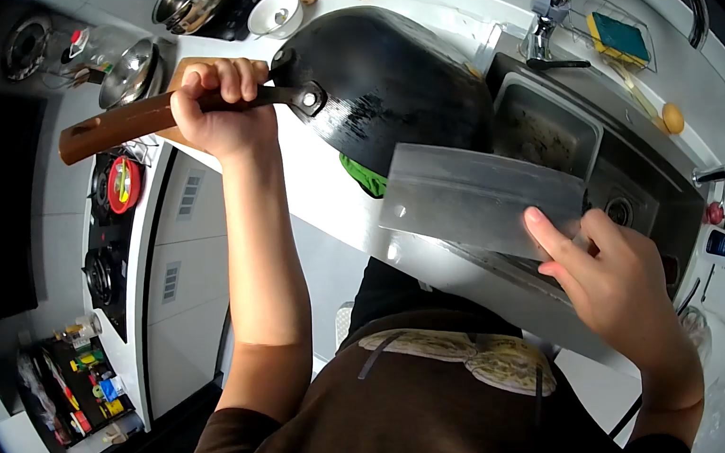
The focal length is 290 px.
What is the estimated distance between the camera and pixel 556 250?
0.584 feet

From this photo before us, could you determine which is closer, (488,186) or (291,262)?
(488,186)

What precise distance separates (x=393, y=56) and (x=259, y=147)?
0.146m

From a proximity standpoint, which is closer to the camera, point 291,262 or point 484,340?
point 484,340

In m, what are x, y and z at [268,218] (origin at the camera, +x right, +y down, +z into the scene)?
(-0.084, -0.007, 0.251)

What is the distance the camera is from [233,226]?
25.2 cm

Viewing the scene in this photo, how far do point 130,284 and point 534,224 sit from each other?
3.850 ft

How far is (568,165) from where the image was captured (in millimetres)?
548

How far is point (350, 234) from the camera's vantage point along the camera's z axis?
21.70 inches

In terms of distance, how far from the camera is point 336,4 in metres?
0.503

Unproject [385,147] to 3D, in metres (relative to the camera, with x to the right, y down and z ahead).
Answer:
(0.019, -0.070, 0.251)

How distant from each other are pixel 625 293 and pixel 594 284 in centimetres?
2.5

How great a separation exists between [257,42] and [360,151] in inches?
22.27

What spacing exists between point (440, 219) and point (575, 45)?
0.568 m

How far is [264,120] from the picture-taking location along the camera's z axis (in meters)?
0.236

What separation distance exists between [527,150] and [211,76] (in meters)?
0.602

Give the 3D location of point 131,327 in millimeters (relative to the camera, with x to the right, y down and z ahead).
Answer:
(-940, 399, 839)

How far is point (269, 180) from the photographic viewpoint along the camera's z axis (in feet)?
0.827

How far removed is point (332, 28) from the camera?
24.5 cm

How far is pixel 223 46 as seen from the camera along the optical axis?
0.598m
